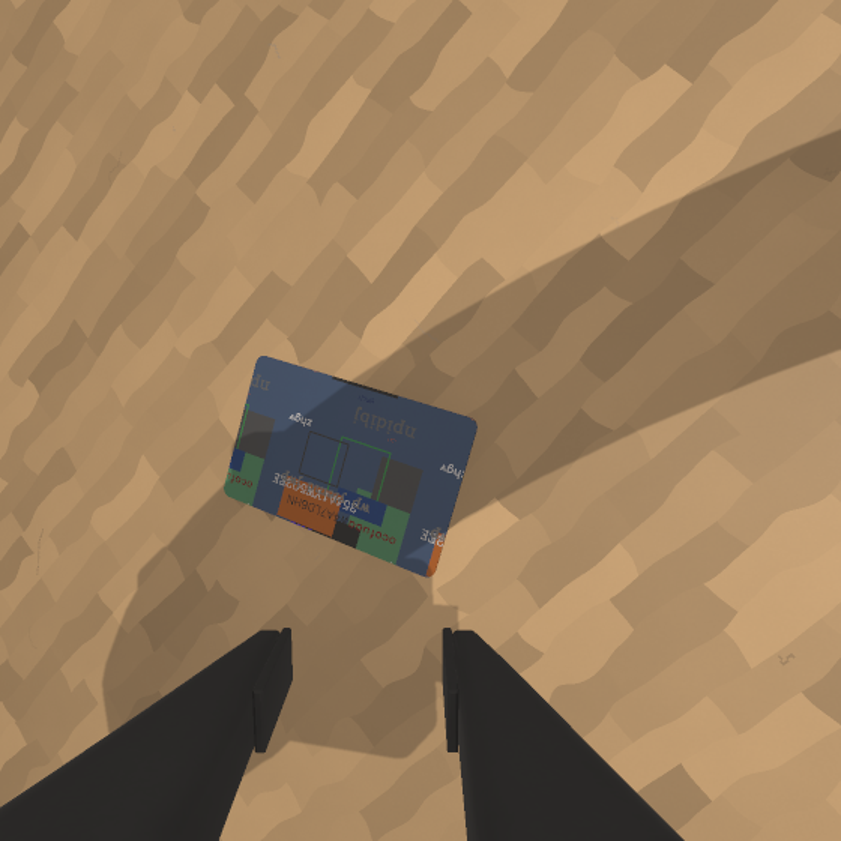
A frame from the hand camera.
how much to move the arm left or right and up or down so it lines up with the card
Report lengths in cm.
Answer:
The offset is 1.3 centimetres left and 1.9 centimetres up.
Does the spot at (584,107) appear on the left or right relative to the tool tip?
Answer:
Right!
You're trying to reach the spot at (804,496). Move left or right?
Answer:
Right, that's it.
